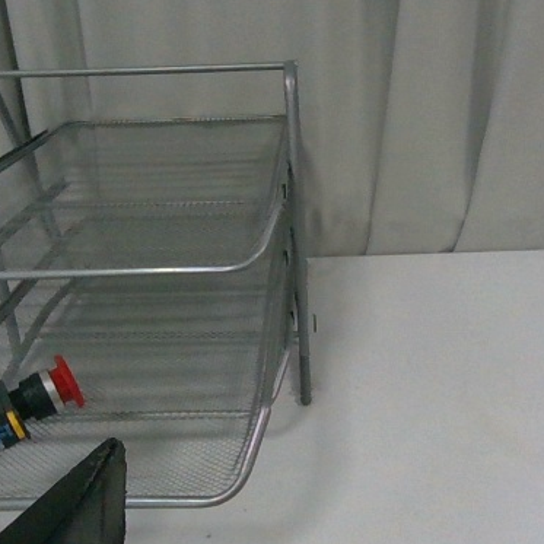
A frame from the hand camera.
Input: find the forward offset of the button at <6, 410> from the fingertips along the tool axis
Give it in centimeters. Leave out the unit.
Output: 19.1
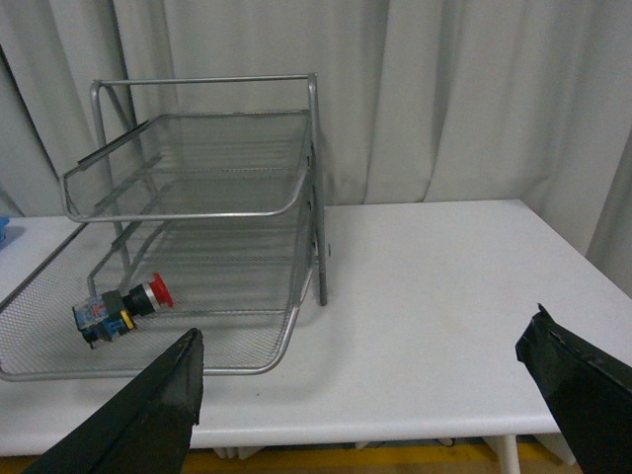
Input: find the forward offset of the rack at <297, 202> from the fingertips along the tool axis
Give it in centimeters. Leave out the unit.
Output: 28.0
